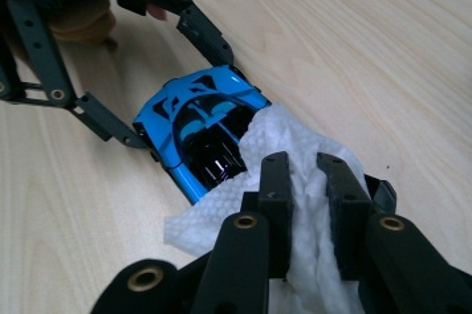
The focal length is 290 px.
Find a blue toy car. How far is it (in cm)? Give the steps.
Pixel: (194, 118)
Opposite edges: (162, 163), (253, 87)
Size in pixels = √((253 − 162)² + (163 − 87)²) = 119 px
True size ≈ 6.5 cm
Distance = focal length × true size ÷ size in pixels = 290 × 6.5 ÷ 119 = 15.8 cm
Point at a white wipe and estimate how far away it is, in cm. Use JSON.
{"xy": [314, 293], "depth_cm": 7.8}
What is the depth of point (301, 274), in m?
0.078
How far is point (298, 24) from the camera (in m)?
0.220
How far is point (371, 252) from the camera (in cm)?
6.3
